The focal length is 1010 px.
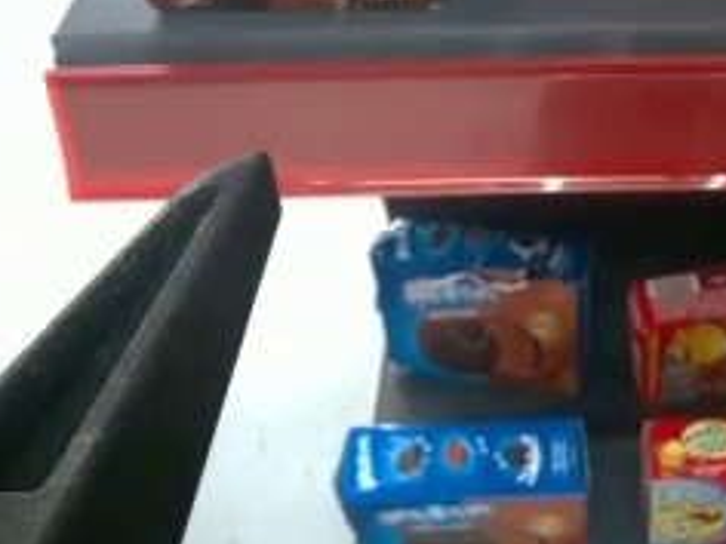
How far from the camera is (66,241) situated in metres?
1.42

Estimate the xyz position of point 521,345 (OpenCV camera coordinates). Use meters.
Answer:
(0.100, 0.046, 0.627)

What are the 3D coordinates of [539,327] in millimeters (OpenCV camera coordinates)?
(110, 34, 614)

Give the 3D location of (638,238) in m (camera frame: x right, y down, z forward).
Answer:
(0.179, -0.022, 0.636)

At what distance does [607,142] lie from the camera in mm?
286

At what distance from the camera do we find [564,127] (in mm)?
286

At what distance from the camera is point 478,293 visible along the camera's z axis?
61.2cm

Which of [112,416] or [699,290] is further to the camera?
[699,290]

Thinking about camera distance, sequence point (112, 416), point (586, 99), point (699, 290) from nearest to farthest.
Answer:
point (112, 416) → point (586, 99) → point (699, 290)

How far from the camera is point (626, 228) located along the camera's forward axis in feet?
2.10

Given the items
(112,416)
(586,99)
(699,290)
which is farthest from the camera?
(699,290)

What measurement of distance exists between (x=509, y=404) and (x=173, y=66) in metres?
0.40

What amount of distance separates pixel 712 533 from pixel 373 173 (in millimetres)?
349

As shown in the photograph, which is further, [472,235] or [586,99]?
[472,235]

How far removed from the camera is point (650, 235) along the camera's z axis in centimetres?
63.5

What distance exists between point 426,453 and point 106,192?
0.27m

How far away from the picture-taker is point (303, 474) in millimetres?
1163

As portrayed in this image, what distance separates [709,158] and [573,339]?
342 mm

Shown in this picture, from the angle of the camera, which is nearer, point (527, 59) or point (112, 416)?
point (112, 416)

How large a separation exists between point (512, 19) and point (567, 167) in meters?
0.05

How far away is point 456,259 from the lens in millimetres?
615

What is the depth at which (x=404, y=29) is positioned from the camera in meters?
0.29
